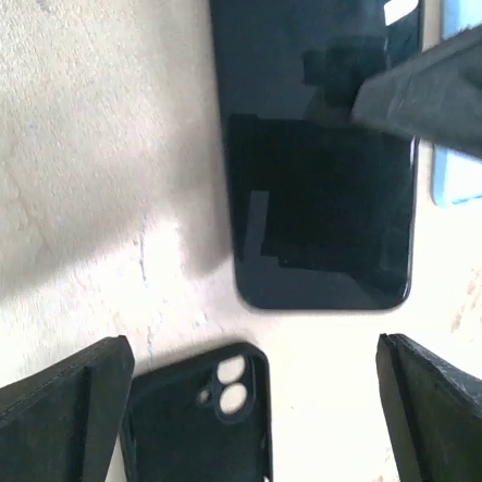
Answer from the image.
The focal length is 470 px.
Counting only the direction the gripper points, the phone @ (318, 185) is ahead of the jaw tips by 0.05 m.
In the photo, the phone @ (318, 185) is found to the right of the gripper.
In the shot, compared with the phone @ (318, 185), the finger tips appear lower.
